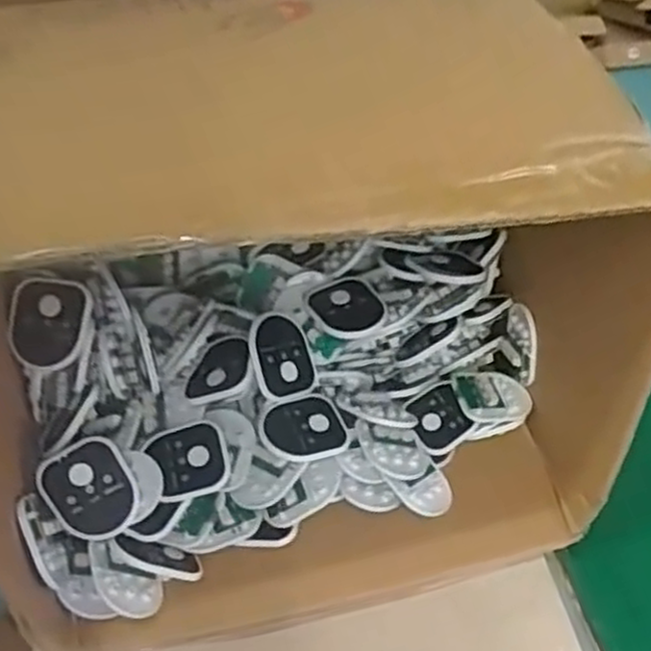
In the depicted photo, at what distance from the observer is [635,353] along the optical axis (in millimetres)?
392

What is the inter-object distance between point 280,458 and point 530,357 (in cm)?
19.4

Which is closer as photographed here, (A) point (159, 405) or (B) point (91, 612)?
(B) point (91, 612)

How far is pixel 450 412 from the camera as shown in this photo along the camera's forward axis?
1.818 ft

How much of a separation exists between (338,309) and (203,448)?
0.136m

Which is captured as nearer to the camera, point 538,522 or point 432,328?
point 538,522

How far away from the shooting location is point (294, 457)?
499 mm

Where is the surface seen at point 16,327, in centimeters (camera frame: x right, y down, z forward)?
(-19.5, 0.5, 51.8)

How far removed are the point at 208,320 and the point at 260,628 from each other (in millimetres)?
202

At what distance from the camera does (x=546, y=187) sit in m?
0.320

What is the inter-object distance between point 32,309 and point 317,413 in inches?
7.58

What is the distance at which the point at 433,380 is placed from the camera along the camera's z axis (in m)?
0.572

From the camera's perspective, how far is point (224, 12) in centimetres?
44.6

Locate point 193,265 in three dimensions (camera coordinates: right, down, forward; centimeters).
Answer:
(-9.4, -3.9, 58.5)

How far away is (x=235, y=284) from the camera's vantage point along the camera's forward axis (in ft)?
1.932

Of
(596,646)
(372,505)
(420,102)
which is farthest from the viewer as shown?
(420,102)

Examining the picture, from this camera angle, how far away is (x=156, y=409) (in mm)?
526

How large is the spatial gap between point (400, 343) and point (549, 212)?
0.263 meters

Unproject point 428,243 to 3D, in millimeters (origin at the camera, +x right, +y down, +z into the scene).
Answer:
(76, -56, 561)

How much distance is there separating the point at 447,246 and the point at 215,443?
22.1cm

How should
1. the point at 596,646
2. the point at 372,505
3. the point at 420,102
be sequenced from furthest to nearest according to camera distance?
the point at 420,102 → the point at 372,505 → the point at 596,646

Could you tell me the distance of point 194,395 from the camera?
508mm

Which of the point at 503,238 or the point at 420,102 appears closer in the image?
the point at 503,238
